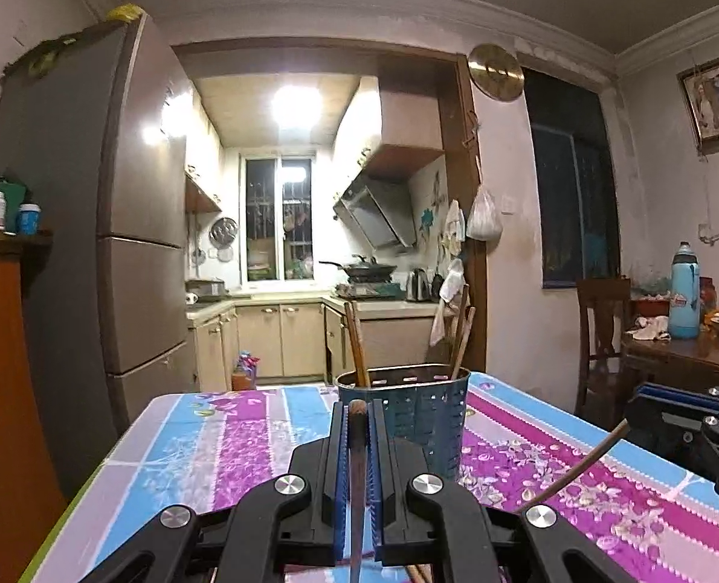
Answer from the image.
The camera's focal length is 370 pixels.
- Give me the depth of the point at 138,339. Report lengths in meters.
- 0.88 m
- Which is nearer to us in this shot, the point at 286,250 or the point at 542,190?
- The point at 542,190
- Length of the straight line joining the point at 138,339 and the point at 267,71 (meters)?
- 1.52 m
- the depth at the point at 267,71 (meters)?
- 1.67 m
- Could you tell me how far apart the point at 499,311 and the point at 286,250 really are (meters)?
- 2.58 m
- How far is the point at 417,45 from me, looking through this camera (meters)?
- 1.58 m
